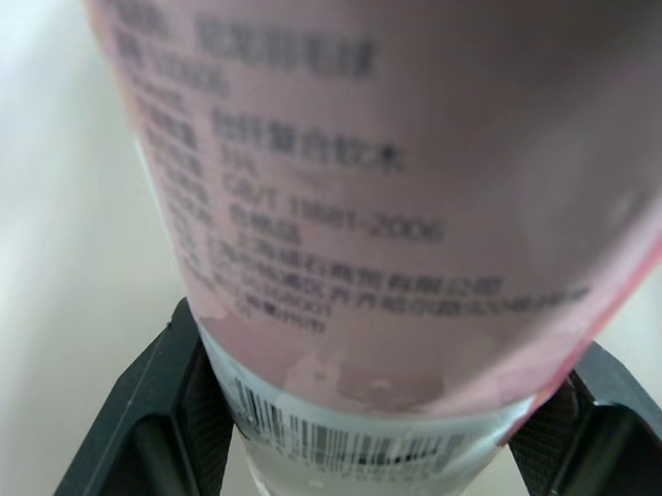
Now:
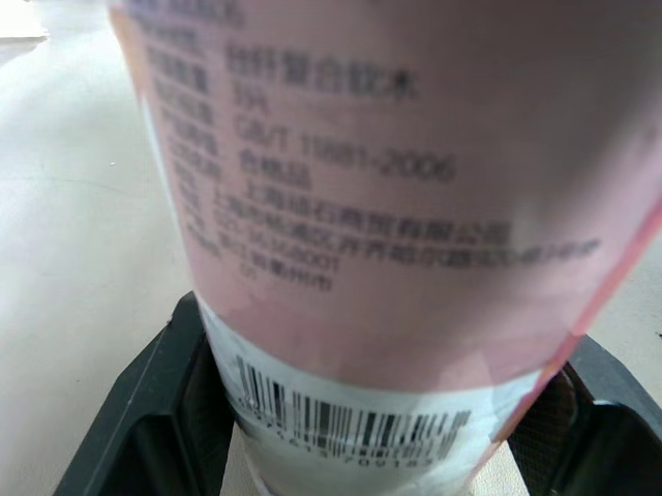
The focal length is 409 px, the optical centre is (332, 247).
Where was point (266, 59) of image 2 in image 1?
moved
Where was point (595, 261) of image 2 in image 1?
moved
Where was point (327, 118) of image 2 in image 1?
moved
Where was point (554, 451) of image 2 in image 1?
on the gripper
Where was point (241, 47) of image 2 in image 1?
moved
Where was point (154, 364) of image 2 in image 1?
on the gripper
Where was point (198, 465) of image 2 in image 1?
on the gripper
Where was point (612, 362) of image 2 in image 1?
on the gripper
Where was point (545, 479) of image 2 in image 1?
on the gripper
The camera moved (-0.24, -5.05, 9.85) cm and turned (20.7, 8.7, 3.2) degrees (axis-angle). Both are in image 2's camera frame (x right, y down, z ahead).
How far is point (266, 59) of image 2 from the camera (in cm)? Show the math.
In image 1: it moved, so can't triangulate
Estimated depth ≈ 3.5 cm
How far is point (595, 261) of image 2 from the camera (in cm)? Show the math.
In image 1: it moved, so can't triangulate
Estimated depth ≈ 4.8 cm
